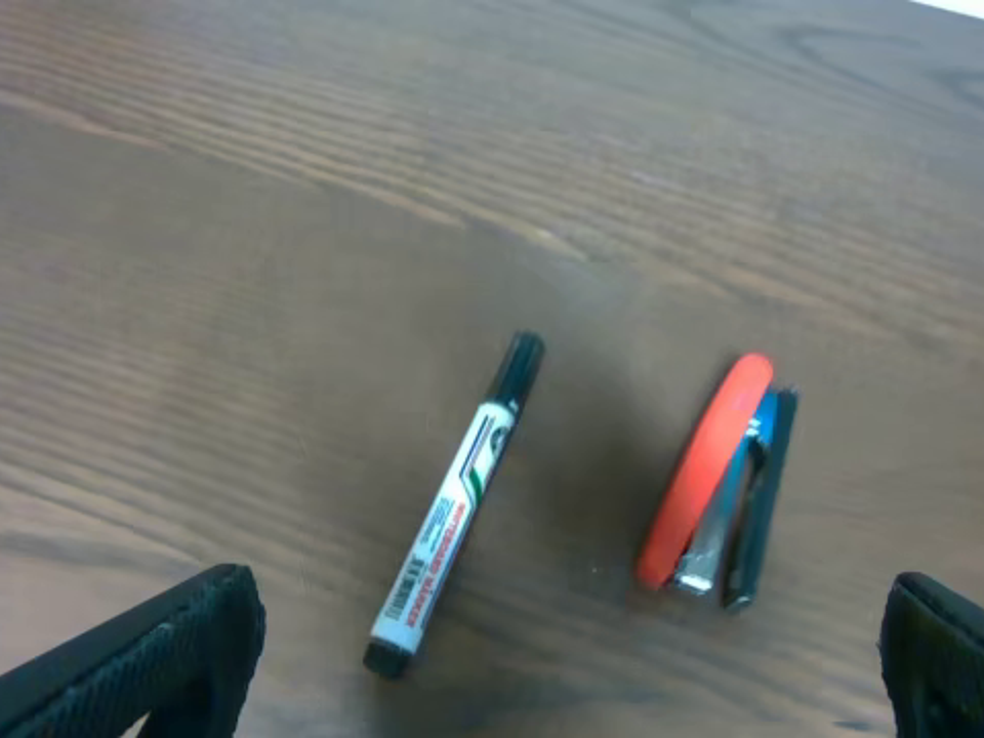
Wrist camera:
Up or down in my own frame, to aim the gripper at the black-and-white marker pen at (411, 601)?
Down.

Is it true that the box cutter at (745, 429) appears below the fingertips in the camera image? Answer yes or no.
No.

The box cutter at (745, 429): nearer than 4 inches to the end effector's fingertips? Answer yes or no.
No.

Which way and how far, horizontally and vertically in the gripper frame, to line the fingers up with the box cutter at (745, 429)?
Right by 2.8 inches / down by 2.4 inches.

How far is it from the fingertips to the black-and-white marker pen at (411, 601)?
approx 5.3 inches

